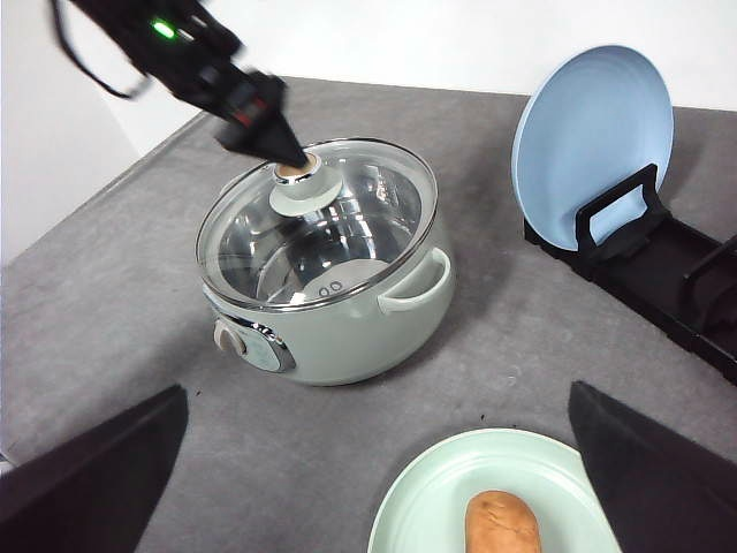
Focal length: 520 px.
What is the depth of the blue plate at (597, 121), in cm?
54.3
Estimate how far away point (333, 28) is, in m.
0.928
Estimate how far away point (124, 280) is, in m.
0.717
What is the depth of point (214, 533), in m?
0.451
